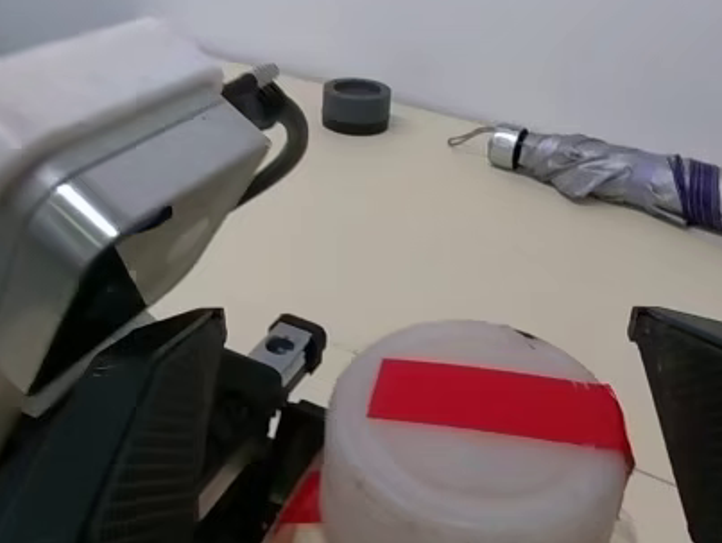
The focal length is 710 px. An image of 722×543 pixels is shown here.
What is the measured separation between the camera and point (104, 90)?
97mm

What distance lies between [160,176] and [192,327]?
0.081ft

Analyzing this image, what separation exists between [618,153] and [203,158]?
1.694 ft

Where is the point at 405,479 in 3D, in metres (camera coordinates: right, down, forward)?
(0.006, 0.026, 0.089)

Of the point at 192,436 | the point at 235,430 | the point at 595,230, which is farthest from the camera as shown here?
the point at 595,230

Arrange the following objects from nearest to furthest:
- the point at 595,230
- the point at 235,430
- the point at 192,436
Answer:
the point at 192,436
the point at 235,430
the point at 595,230

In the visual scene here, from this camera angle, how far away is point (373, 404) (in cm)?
9.9

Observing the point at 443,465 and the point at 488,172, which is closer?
the point at 443,465

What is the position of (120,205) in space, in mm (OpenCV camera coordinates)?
(-32, -9, 92)

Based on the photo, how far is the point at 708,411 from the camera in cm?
8.3

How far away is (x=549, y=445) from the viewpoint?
3.67 inches

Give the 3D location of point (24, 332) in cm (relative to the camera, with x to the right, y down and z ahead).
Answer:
(-4.8, 0.9, 10.0)

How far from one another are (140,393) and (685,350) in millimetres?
66

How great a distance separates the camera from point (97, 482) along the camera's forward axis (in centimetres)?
6.1

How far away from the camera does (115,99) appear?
0.097 m

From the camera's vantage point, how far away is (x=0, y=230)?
91 millimetres

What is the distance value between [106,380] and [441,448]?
0.043 meters

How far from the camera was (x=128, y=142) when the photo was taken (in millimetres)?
98

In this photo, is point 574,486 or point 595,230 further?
point 595,230

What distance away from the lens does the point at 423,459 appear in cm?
9.1

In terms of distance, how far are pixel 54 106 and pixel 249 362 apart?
0.293 feet

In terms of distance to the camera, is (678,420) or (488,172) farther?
(488,172)
